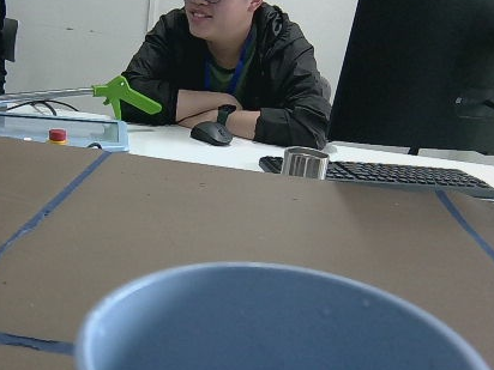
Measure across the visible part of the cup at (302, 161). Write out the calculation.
Physical size ≈ 5.5 cm
Edge pixels: (283, 159), (326, 165)
Size in pixels = √((326 − 283)² + (165 − 159)²) = 43 px
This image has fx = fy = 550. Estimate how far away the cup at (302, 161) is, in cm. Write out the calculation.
Depth = focal length × physical size ÷ size in pixels = 550 × 5.5 ÷ 43 = 70.3 cm
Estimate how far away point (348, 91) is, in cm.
71.5
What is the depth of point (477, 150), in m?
0.796
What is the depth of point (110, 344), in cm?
14.1
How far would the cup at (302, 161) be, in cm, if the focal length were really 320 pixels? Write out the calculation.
Depth = focal length × physical size ÷ size in pixels = 320 × 5.5 ÷ 43 = 40.9 cm
